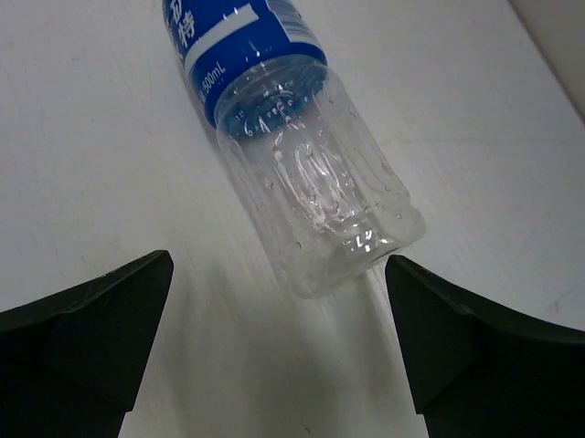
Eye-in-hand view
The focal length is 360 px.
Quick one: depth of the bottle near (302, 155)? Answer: 20.2 cm
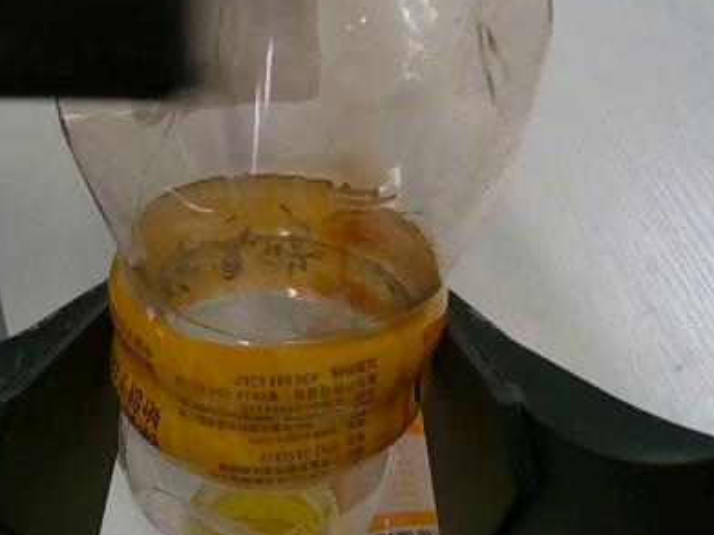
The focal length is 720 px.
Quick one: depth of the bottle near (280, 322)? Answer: 11.0 cm
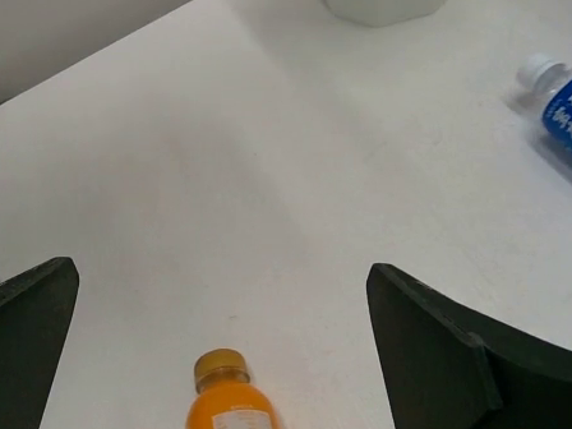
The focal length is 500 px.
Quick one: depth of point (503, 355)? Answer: 8.2 cm
